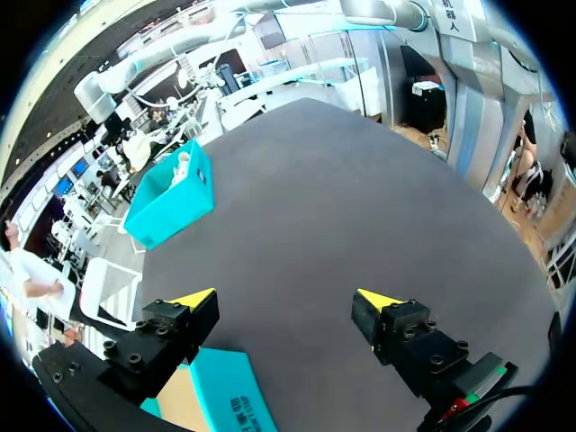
depth at the surface at (367,290) (centimeters) ... 28.2
distance camera to the surface at (436,142) (centimeters) ... 144.1
nearer item, the surface at (349,123) vs the surface at (421,96) ... surface at (349,123)
